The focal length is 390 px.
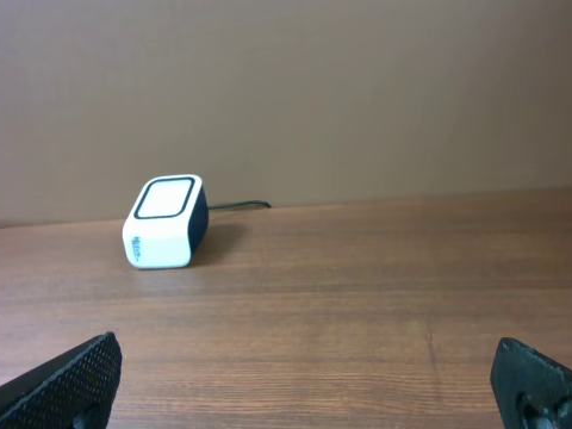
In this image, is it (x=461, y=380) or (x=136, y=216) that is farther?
(x=136, y=216)

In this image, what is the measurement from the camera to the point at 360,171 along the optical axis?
610 mm

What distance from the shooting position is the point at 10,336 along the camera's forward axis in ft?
1.405

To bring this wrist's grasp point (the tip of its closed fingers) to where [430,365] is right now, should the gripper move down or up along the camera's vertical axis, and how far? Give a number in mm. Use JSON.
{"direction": "down", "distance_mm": 90}

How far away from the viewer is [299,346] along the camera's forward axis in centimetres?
35.5

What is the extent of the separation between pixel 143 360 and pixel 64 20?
489 millimetres

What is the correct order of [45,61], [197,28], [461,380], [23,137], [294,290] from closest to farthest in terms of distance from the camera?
1. [461,380]
2. [294,290]
3. [197,28]
4. [45,61]
5. [23,137]

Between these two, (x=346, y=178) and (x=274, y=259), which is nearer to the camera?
(x=274, y=259)

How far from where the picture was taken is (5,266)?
58.8 cm

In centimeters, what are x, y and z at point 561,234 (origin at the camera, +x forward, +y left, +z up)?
(46.3, -34.6, -2.5)

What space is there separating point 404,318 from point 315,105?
0.341m

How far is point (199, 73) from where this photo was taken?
571 millimetres

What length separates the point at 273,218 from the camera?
0.612 m

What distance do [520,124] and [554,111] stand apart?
0.049 metres

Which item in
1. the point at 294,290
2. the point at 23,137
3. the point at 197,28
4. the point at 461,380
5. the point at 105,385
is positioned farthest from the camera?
the point at 23,137

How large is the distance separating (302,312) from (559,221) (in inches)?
14.71

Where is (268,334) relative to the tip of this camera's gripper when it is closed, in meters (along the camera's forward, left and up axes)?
(0.281, 0.021, -0.081)

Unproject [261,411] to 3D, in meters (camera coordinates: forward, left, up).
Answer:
(0.297, 0.018, -0.151)

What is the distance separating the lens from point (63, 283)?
0.519 m

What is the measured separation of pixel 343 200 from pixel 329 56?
225mm

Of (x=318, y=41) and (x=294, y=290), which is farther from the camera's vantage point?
(x=318, y=41)

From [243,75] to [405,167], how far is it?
283mm

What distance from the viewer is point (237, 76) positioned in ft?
1.862

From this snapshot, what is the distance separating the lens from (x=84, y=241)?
630 millimetres

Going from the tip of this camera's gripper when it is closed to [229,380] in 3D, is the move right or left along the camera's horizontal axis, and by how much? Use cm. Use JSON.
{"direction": "left", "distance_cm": 5.2}

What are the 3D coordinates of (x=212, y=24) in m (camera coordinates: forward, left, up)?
(0.539, 0.101, 0.264)

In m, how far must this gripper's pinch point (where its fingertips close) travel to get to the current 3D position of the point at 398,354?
0.266
